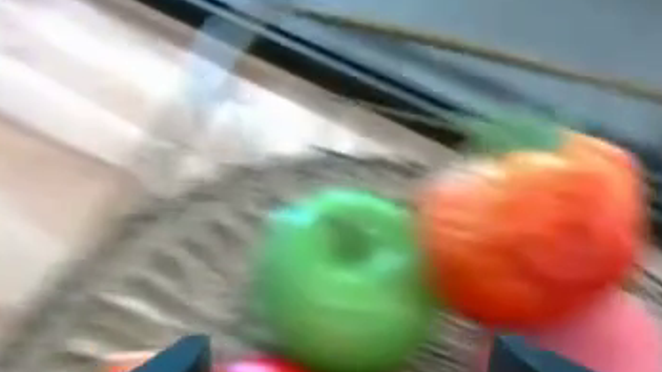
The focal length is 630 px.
distance camera the orange-red tomato at [529, 216]
Answer:
204 mm
Any idea how wide the orange-red tomato at [529, 216] is?
Answer:
75 mm
